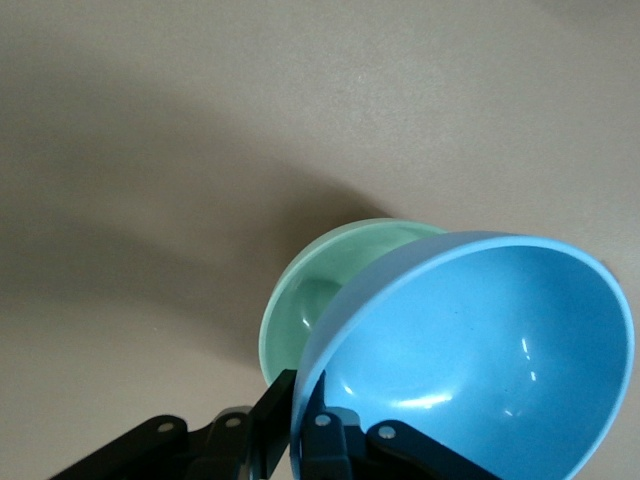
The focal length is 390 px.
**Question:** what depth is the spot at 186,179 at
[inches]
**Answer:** around 8.4 inches

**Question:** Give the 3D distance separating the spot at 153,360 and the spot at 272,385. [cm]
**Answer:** around 13.8 centimetres

